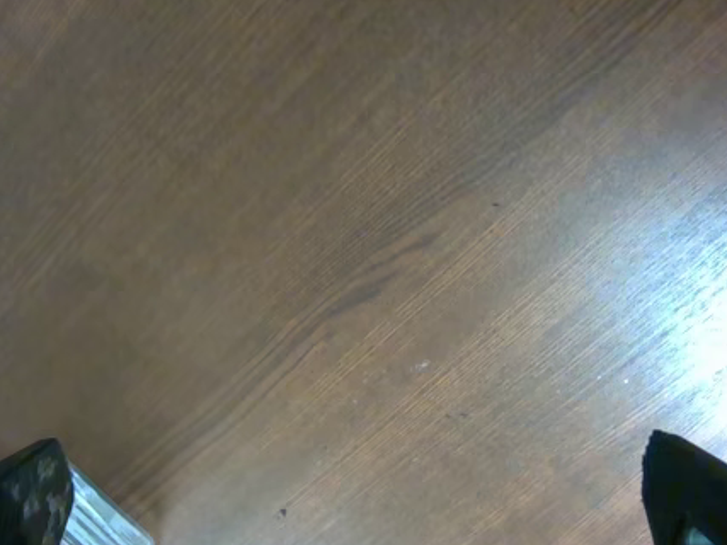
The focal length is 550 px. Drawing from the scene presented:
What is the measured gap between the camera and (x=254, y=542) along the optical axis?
1.361 feet

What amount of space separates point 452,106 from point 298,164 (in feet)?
0.348

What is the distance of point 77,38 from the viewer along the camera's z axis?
361 millimetres

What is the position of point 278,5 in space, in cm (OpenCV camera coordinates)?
(-5.5, -17.2, 35.2)

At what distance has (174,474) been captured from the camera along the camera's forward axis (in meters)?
0.408

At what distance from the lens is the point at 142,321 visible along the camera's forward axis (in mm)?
390

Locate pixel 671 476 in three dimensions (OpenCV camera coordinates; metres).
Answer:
(0.047, 0.031, 0.086)

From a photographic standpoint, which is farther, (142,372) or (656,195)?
(142,372)

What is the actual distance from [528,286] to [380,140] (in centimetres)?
13.8

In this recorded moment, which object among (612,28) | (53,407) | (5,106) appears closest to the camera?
(612,28)

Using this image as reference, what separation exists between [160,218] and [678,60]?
13.72 inches

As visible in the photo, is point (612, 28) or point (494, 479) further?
point (494, 479)

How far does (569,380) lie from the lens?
38.3cm

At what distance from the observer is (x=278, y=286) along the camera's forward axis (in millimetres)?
381

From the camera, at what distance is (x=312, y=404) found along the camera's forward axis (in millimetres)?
394

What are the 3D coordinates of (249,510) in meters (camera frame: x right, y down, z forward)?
(-0.086, 0.178, 0.410)

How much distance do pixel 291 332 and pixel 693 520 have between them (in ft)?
1.053

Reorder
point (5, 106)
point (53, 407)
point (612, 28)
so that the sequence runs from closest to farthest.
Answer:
point (612, 28) < point (5, 106) < point (53, 407)

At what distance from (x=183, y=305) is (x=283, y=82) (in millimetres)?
169

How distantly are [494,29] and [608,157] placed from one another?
0.108 meters

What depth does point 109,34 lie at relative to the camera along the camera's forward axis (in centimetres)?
35.9

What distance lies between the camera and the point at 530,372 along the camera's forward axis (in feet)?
1.257

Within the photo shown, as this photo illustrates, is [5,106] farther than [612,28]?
Yes
